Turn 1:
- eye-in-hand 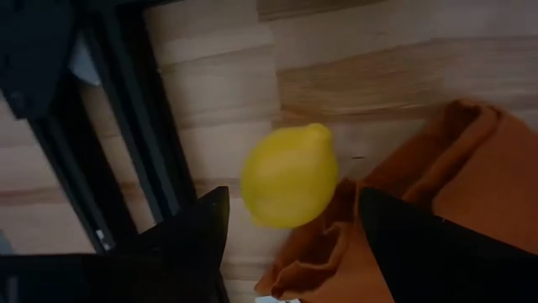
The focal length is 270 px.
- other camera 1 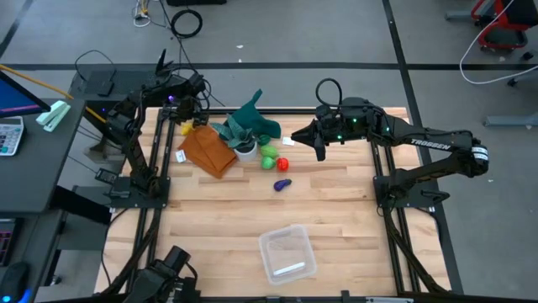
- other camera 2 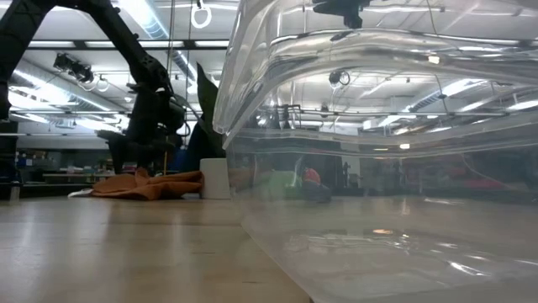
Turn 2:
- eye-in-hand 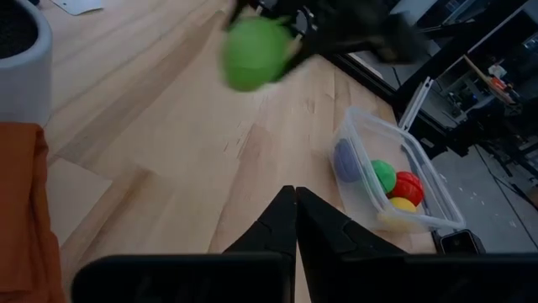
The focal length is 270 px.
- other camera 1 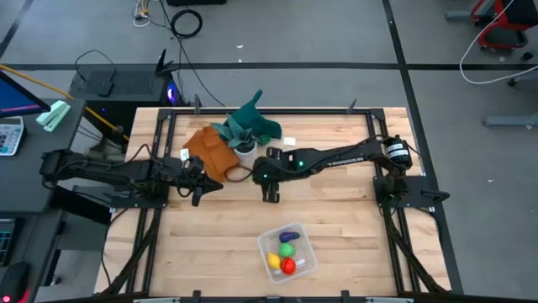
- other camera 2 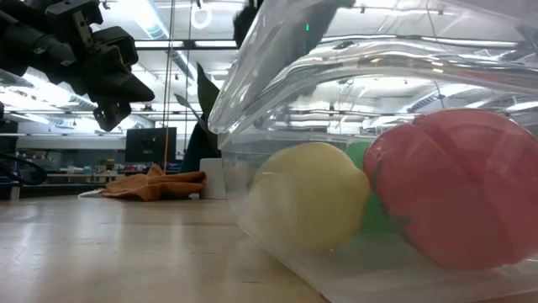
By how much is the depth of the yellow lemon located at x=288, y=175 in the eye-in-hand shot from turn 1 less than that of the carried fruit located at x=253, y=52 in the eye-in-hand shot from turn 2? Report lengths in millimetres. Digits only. 66
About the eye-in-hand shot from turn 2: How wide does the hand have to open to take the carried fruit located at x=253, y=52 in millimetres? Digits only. 44
